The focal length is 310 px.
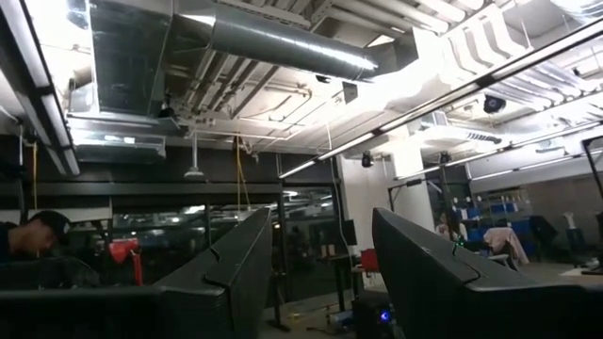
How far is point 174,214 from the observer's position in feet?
16.43

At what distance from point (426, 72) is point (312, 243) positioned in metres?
3.78

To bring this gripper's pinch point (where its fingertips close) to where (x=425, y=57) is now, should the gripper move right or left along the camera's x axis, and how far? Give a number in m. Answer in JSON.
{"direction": "right", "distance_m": 1.055}

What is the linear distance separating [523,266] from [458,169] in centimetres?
179.8

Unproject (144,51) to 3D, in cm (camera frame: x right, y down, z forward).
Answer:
(-105.5, -78.3, 206.8)

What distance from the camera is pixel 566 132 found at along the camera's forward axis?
4.57m

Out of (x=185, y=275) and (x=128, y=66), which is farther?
(x=128, y=66)

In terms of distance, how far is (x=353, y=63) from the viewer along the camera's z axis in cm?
258.3

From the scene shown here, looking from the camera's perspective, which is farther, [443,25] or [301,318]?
[301,318]

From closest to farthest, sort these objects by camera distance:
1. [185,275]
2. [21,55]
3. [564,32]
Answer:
[185,275]
[21,55]
[564,32]

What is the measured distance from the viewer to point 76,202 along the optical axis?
447.2cm

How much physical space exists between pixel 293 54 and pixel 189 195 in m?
3.63

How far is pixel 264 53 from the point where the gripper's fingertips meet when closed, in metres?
2.28

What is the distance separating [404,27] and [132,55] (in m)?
2.13

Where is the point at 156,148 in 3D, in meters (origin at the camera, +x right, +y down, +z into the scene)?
(-1.934, -0.247, 4.131)

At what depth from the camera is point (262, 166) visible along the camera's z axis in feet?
19.10

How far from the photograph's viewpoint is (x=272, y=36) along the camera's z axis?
7.111ft

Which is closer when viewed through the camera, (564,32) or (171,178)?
(564,32)

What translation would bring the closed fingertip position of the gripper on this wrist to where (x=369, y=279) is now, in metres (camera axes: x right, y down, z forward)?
(0.933, 1.504, 4.023)

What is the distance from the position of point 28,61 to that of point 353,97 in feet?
8.72

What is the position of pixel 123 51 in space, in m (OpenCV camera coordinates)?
(-1.187, -0.777, 2.049)

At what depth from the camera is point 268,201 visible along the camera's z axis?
567.2cm

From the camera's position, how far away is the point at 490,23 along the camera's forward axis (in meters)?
2.69

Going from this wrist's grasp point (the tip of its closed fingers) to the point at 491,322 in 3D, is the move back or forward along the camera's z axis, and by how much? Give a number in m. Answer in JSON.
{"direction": "back", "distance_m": 0.058}

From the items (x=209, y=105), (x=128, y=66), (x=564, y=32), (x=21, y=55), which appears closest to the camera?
(x=21, y=55)

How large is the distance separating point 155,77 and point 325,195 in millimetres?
4138

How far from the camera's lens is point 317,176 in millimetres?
5991
